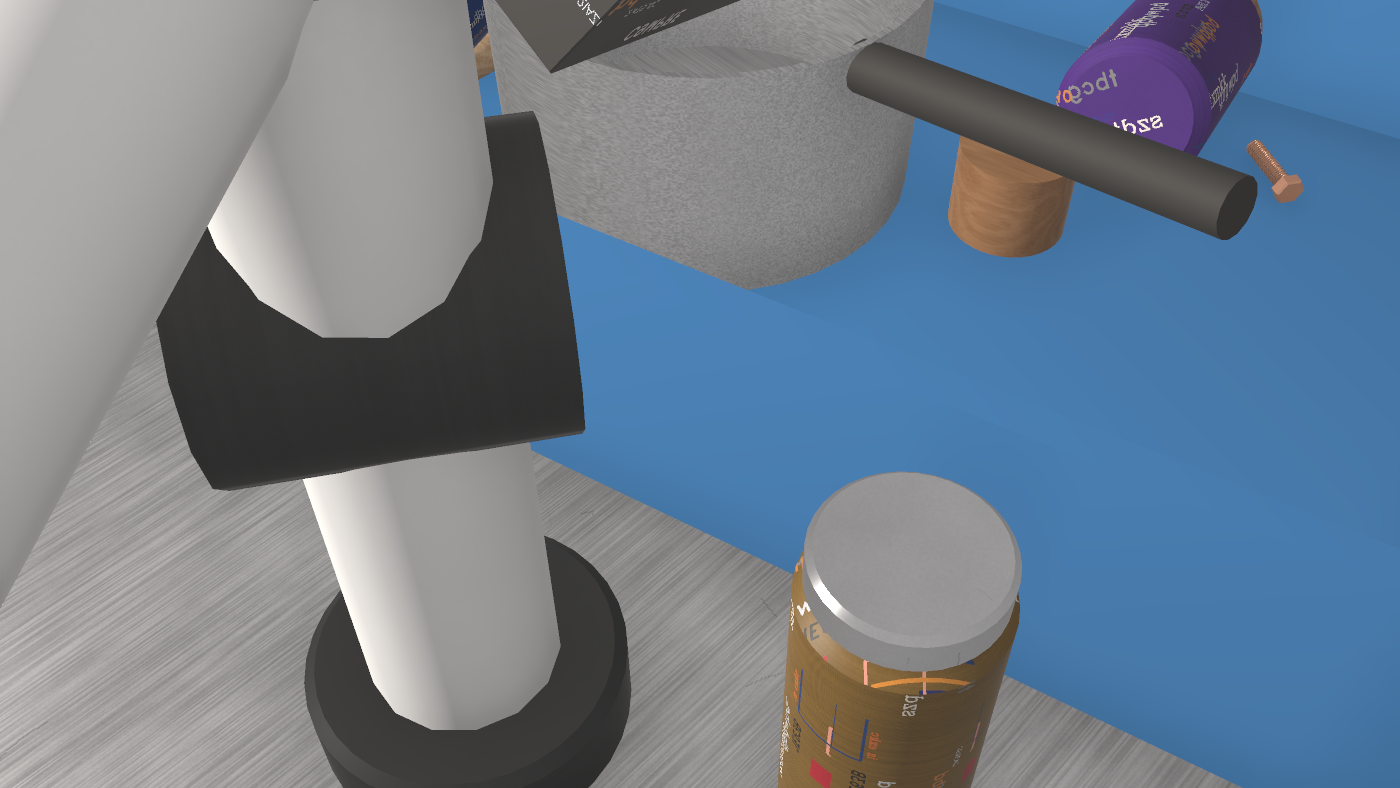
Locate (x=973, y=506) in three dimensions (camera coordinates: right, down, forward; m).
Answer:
(0.073, 0.030, 0.363)

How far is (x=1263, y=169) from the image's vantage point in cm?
66.0

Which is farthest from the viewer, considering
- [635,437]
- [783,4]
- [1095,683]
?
[783,4]

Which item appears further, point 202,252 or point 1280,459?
point 1280,459

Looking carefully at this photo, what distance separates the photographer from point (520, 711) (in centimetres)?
43.4

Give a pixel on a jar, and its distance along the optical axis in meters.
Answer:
(897, 635), 0.336 meters

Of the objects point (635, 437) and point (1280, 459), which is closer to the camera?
point (635, 437)

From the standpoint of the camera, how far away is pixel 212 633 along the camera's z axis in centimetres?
49.6

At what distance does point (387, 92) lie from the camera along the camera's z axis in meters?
0.247

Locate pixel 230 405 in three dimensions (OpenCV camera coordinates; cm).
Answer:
(-10.2, 0.3, 29.8)

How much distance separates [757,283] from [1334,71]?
0.318 metres

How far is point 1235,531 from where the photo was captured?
1.243 ft

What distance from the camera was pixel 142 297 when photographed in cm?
22.9

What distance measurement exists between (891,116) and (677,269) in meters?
0.183

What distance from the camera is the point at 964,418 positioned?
40.7 centimetres

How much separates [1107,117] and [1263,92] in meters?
0.179

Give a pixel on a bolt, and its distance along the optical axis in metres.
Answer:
[1275,173], 0.653 metres

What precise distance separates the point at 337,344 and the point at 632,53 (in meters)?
0.469

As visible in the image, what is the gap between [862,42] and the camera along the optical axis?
542 millimetres
